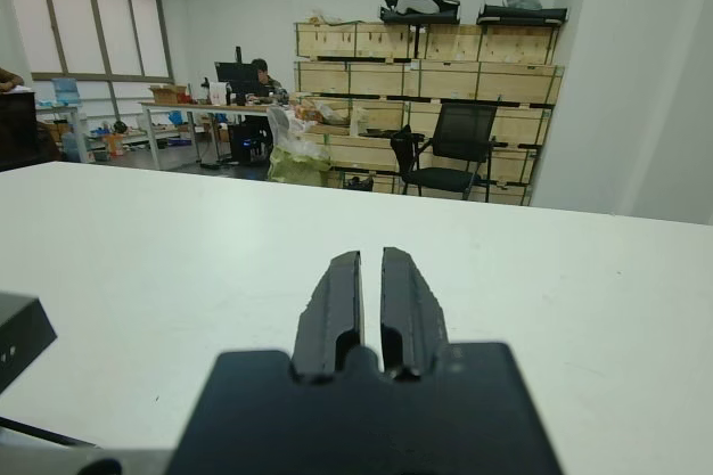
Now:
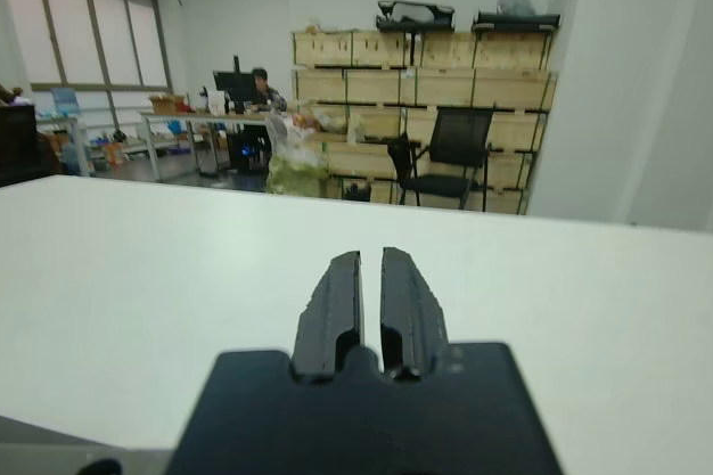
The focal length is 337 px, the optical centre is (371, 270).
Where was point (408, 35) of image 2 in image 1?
[412, 28]
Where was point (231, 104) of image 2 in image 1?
[233, 95]
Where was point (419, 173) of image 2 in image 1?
[422, 167]
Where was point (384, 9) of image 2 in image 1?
[388, 1]
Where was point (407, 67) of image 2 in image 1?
[411, 60]
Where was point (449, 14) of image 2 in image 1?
[454, 6]
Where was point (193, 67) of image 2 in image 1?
[194, 58]
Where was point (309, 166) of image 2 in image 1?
[310, 159]
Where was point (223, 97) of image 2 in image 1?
[225, 88]
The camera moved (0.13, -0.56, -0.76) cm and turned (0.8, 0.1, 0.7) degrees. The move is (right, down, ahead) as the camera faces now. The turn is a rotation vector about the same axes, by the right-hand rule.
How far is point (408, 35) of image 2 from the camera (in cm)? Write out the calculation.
Same point in image 1: (412, 28)
Lens distortion: small
Corrected for the turn = (412, 28) rotated by (-0.8, -0.1, -0.7) degrees = (408, 35)
Disparity in x = 408 − 408 = 0 px, too small to triangulate
Estimated depth ≈ 238.2 cm
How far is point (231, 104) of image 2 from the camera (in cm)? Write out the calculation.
Same point in image 1: (233, 95)
Lens distortion: small
Corrected for the turn = (233, 95) rotated by (-0.8, -0.1, -0.7) degrees = (231, 102)
Disparity in y = 102 − 104 = -2 px, too small to triangulate
Estimated depth ≈ 321.0 cm
